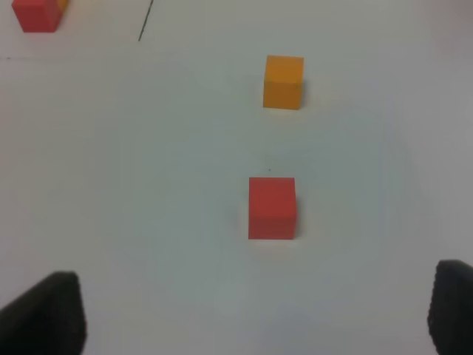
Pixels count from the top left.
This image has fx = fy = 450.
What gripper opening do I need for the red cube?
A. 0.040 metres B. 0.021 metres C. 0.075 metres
A. 0.040 metres
